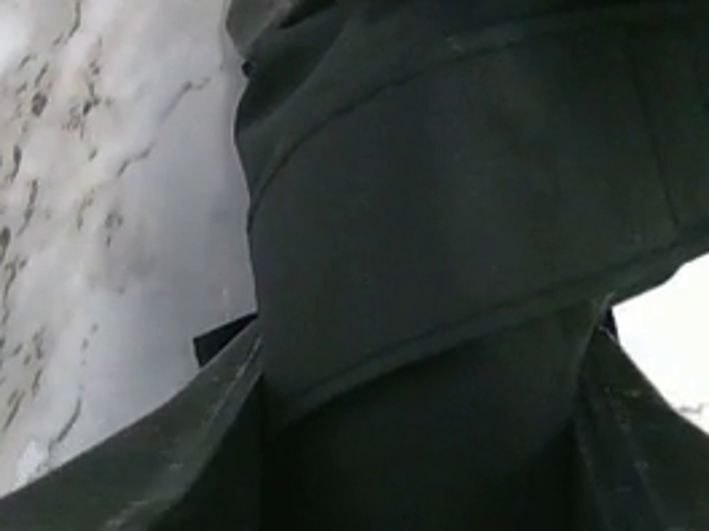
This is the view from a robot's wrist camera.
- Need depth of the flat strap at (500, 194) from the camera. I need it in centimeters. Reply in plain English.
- Looks like 11.0 centimetres.
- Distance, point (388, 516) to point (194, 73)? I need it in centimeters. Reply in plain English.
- approx 8.0 centimetres
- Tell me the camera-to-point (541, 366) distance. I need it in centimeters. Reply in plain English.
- Its depth is about 11.0 centimetres.
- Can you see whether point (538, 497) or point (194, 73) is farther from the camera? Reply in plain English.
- Point (194, 73) is more distant.
